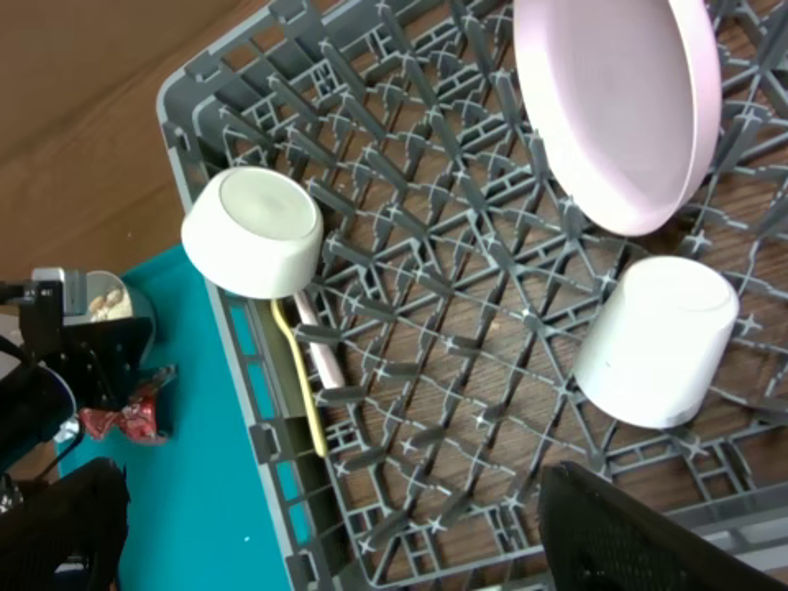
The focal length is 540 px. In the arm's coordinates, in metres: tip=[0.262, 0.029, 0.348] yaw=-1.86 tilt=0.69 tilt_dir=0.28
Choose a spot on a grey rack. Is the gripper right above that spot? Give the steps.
Grey rack: at (509, 261)
Spot straight below the gripper: (517, 398)
Offset right in the image ≈ -0.001 m
Offset up in the image ≈ 0.103 m
Image right, in the arm's axes = (cos(yaw), sin(yaw)) = (cos(-1.86), sin(-1.86)) = (-0.285, -0.958)
Image up, in the arm's axes = (-sin(yaw), cos(yaw)) = (0.958, -0.285)
Move = offset right × image right + offset up × image up = -0.001 × (-0.285, -0.958) + 0.103 × (0.958, -0.285) = (0.099, -0.028) m
Target = tip + move = (0.262, 0.029) + (0.099, -0.028) = (0.361, 0.001) m
Distance to move = √(0.099² + (-0.028)²) = 0.103 m
Lined up (within 0.02 m)? 0.103 ≥ 0.02, so no
